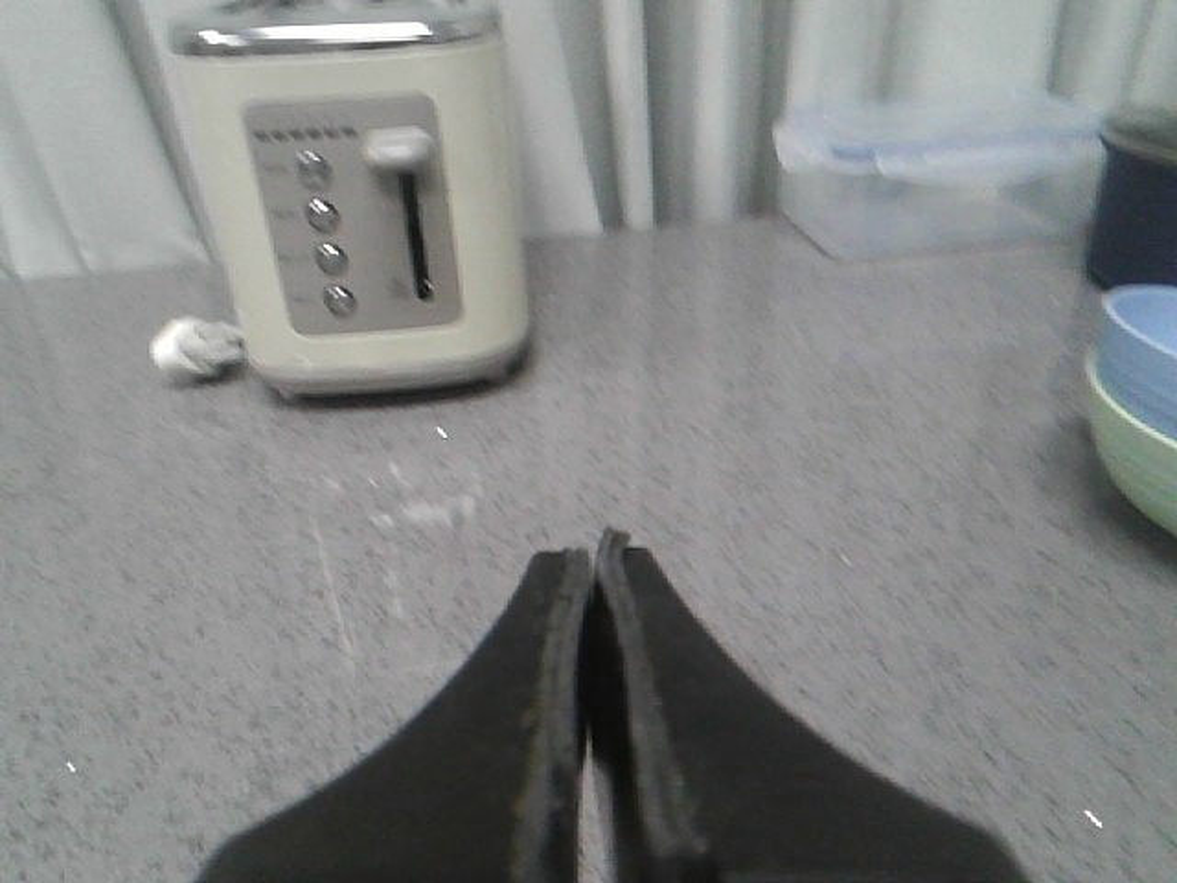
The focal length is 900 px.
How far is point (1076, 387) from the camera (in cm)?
46.1
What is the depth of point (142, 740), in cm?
29.0
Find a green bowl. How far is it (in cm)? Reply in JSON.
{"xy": [1137, 455], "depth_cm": 32.7}
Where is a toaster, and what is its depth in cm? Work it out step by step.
Location: (350, 124)
Edges: (206, 206), (514, 178)
Size in the image = √((514 − 206)² + (206 − 178)²) = 309 px
Real size ≈ 14.3 cm
Distance from the camera = focal length × real size / size in the image = 900 × 14.3 / 309 = 41.7 cm
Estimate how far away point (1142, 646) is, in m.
0.307
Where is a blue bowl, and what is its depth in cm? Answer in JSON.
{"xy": [1137, 335], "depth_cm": 31.7}
